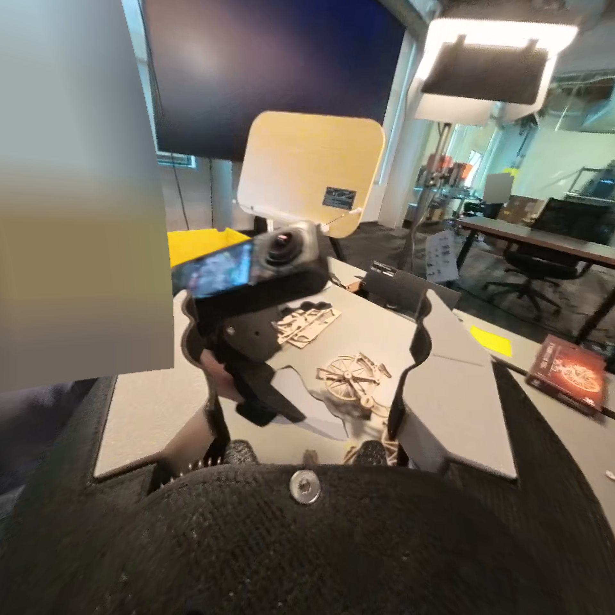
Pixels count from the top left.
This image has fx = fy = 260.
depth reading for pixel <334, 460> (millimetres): 288
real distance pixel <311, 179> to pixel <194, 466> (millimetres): 609
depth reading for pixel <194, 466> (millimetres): 68
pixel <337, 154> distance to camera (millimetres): 548
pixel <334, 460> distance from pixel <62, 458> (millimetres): 280
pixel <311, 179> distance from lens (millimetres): 579
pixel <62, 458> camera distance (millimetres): 59
